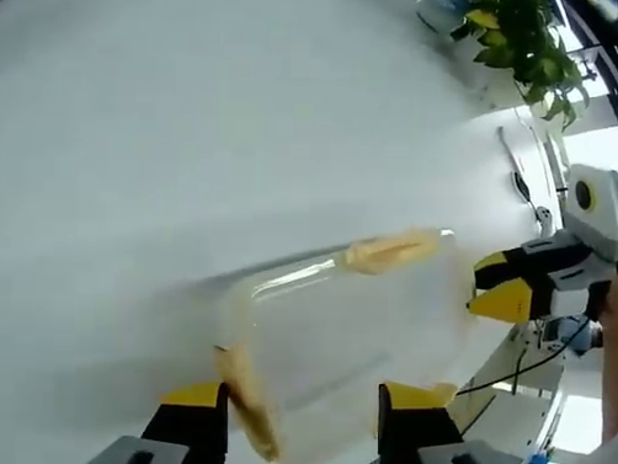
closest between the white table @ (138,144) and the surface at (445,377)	the white table @ (138,144)
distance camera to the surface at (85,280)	5 inches
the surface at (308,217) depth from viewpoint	8 inches
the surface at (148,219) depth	6 inches
